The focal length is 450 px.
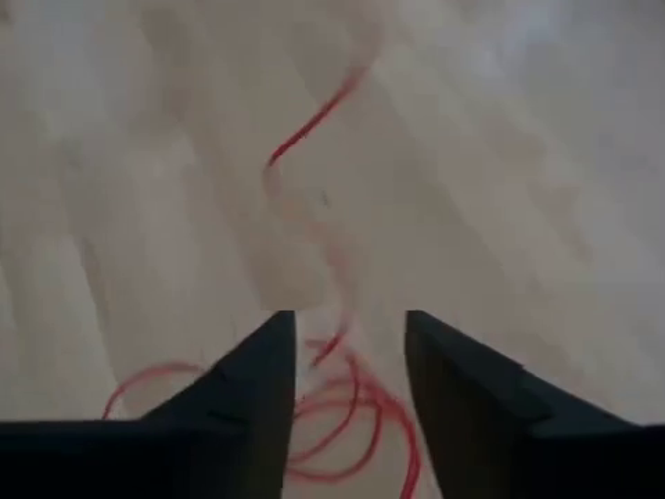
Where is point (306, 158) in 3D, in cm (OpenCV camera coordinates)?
(-1.7, -5.8, 28.7)

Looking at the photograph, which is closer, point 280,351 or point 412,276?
point 280,351

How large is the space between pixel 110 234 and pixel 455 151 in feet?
0.722

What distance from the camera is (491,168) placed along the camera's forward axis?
11.34 inches

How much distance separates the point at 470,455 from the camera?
73 millimetres

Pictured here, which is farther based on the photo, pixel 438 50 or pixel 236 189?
pixel 438 50

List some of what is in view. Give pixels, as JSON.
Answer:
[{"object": "cord", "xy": [378, 408]}]

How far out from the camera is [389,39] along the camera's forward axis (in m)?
0.330

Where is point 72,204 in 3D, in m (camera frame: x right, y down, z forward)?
(-0.161, -0.028, 0.268)

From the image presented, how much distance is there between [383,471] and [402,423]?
2.5 cm

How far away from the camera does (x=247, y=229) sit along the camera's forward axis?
26.6cm

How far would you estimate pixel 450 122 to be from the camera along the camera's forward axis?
0.989 ft

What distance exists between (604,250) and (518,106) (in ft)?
0.362

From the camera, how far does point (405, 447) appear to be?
0.222 m

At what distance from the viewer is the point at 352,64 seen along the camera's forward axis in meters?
0.320

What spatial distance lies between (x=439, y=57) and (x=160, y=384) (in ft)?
0.927

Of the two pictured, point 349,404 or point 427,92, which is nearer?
point 349,404

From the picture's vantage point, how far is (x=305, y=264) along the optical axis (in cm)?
25.8
